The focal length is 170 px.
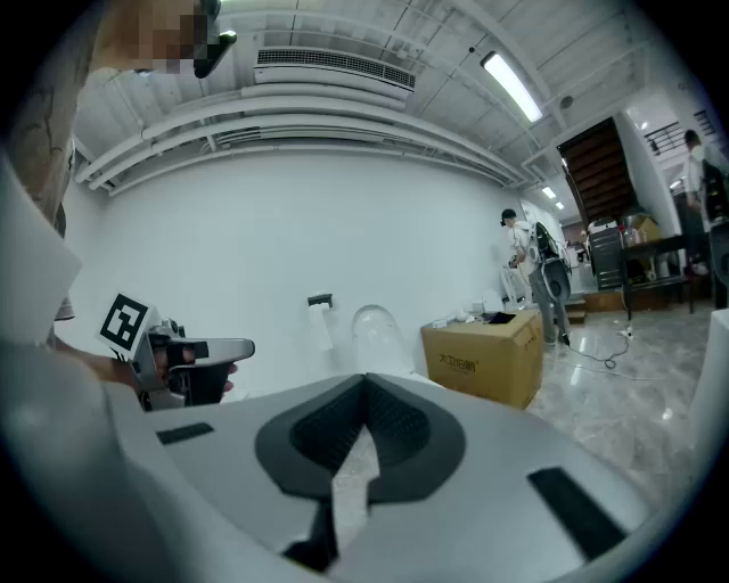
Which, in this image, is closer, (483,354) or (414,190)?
(483,354)

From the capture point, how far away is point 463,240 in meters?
1.833

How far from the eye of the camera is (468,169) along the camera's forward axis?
1.956m

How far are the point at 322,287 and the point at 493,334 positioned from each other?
1.161m

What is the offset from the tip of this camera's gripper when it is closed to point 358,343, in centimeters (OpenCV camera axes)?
(-2.5, 28.0, 94.1)

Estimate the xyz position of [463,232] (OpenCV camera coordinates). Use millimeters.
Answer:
(1204, -692, 1855)

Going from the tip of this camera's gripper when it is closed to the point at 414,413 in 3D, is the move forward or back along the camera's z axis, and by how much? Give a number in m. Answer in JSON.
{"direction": "back", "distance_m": 0.041}

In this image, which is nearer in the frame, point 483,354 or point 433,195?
point 483,354

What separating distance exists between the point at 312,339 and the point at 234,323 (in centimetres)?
56.6

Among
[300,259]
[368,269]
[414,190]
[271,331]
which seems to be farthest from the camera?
[414,190]

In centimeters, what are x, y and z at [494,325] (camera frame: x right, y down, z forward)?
(90.2, 24.1, 100.1)

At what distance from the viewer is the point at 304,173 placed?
4.277 ft

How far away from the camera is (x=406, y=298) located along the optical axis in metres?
1.464

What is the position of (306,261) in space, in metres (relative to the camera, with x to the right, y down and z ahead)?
(-0.418, -0.213, 1.232)

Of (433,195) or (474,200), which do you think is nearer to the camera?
(433,195)

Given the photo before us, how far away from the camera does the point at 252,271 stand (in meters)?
1.096

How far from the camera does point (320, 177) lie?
1347mm

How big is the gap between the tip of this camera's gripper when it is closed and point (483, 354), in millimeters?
1122

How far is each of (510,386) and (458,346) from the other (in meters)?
0.423

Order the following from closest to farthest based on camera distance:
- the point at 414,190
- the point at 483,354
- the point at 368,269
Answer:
the point at 483,354, the point at 368,269, the point at 414,190

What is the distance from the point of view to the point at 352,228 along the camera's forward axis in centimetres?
138.1

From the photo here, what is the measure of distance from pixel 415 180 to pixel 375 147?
0.569 m

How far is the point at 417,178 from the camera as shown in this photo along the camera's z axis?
1734 millimetres

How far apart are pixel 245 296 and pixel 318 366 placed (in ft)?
2.340

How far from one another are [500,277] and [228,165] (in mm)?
3378

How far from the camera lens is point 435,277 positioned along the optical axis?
5.277ft

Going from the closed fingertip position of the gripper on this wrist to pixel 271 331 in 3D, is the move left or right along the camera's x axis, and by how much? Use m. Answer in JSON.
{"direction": "left", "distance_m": 0.627}
